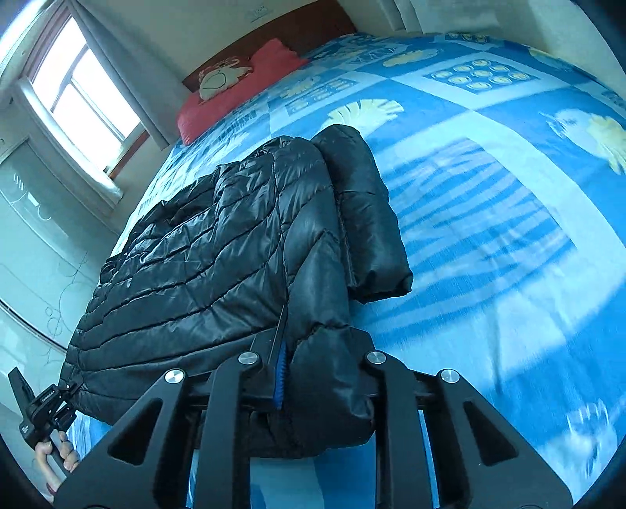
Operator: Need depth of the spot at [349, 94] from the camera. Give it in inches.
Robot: Somewhere near 14.7 inches.
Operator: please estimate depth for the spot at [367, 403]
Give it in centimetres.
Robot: It's roughly 6.1 centimetres from the lens.
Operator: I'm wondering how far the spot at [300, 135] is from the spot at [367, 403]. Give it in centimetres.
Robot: About 36.9 centimetres.
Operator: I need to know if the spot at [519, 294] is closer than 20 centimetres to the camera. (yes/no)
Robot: yes
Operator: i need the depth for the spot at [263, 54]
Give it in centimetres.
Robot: About 102.2 centimetres.
